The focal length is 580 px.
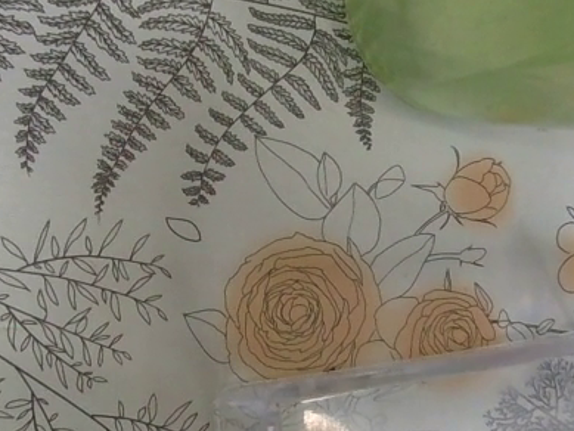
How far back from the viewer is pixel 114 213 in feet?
0.438

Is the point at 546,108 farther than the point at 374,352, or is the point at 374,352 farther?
the point at 374,352

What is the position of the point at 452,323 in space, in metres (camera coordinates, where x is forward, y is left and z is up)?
(0.154, -0.044, -0.029)

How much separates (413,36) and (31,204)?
0.090m

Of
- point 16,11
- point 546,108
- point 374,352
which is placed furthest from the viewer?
point 374,352

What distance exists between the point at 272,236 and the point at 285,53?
4.4cm

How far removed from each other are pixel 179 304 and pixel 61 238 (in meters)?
0.032

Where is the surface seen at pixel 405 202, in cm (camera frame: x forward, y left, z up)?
(15.0, -3.0, 0.3)

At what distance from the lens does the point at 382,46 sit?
0.129m

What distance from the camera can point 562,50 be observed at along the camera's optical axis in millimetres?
76

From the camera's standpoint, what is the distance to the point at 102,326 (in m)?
0.133

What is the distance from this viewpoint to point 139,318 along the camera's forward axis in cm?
13.5

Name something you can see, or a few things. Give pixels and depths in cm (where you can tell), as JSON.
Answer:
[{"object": "clear box", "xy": [493, 402]}, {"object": "green cup", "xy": [493, 3], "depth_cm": 8.3}]

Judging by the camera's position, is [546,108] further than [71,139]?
No

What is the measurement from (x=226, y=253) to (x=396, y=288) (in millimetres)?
45

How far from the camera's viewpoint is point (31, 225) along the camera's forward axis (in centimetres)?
12.9

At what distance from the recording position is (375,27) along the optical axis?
0.127 metres

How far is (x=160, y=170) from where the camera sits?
0.136 m
